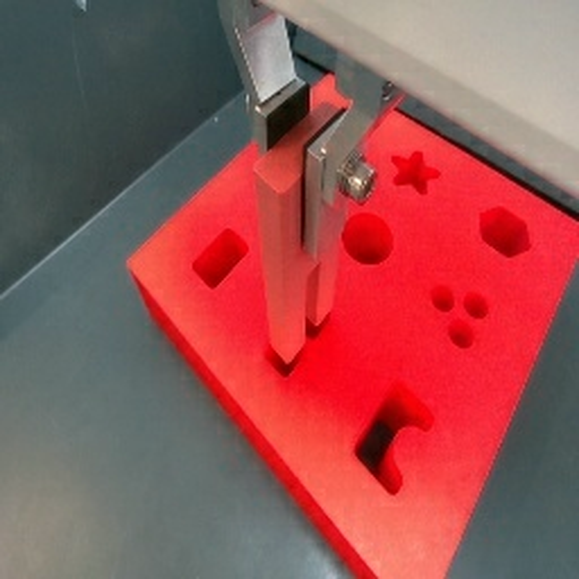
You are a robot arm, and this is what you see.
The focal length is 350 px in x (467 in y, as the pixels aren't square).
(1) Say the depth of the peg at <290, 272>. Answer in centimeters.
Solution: 15.1 centimeters
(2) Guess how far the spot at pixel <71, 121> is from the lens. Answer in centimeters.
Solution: 29.5 centimeters
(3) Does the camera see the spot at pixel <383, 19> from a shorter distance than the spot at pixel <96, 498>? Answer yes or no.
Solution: yes
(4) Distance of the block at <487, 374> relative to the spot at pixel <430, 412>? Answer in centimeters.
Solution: 3.9 centimeters
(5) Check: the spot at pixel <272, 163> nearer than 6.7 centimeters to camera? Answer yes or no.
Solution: no
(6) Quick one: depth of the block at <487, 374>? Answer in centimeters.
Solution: 19.8 centimeters
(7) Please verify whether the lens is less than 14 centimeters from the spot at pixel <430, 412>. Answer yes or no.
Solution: no
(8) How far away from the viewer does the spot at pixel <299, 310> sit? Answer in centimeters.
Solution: 17.4 centimeters
